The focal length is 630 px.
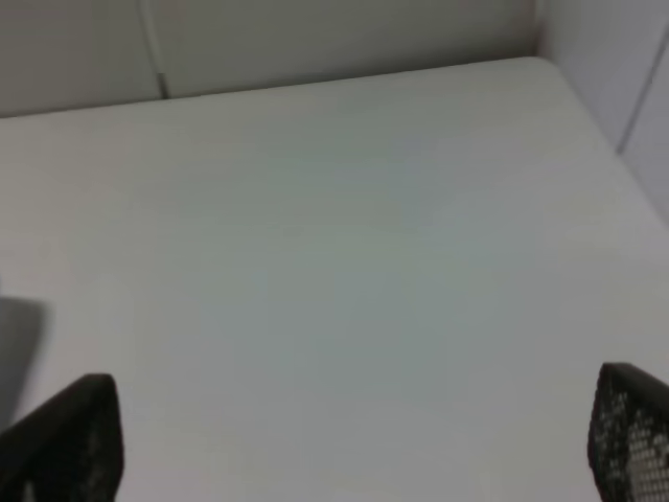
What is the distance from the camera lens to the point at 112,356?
1.440 feet

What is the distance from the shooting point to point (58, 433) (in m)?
0.09

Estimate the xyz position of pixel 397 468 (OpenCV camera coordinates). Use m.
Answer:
(0.036, 0.128, 0.382)

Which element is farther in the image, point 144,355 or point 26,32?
point 26,32

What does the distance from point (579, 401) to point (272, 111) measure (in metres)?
0.38

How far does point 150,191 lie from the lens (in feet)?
1.79

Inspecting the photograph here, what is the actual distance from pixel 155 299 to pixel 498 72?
16.07 inches

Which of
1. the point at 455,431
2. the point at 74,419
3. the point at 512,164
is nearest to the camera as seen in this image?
the point at 74,419

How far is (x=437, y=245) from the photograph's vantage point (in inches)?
19.61

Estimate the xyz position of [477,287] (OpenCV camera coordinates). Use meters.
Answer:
(0.103, 0.025, 0.469)

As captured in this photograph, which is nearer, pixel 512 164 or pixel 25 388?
pixel 25 388

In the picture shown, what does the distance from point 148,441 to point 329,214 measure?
22.3 cm

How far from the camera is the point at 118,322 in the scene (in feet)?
1.50

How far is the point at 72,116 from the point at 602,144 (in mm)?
494

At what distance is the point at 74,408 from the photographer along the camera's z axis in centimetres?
9.7

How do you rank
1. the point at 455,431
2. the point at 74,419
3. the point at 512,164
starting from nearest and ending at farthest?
the point at 74,419
the point at 455,431
the point at 512,164

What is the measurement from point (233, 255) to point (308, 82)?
0.25m

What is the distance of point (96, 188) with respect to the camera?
550 mm

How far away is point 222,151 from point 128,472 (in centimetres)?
29.8

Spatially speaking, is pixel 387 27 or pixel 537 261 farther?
pixel 387 27

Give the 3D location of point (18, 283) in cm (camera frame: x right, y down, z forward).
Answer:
(-23.9, 2.4, 48.2)

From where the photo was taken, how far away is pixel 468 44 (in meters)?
0.67

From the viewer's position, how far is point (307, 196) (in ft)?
1.76
